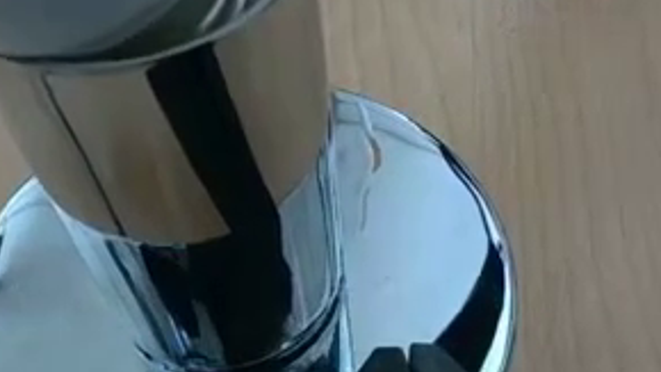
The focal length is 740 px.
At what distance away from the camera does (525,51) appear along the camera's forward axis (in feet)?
0.587

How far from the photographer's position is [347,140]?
14.5cm

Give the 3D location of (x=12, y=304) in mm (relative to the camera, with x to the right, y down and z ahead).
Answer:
(-57, 21, 131)

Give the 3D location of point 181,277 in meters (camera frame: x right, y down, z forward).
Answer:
(-0.019, 0.012, 0.095)

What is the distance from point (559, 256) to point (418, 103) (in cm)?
4.9

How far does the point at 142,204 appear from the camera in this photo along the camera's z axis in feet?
0.275

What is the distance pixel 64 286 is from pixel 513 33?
0.119m

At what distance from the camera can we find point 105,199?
0.274ft

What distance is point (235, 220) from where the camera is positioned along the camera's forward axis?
8.9 cm

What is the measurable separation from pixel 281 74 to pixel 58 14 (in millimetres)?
24

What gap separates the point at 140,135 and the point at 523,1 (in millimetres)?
140

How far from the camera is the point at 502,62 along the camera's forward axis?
17.6 cm

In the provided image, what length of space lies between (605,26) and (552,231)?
6.6 centimetres

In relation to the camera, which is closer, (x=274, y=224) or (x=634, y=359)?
(x=274, y=224)

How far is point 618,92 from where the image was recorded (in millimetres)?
168

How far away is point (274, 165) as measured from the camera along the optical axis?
87 millimetres

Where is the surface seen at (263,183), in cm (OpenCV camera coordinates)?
(-0.8, 0.0, 8.8)

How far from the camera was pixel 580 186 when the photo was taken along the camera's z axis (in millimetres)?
151

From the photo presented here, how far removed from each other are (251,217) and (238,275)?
0.010 meters
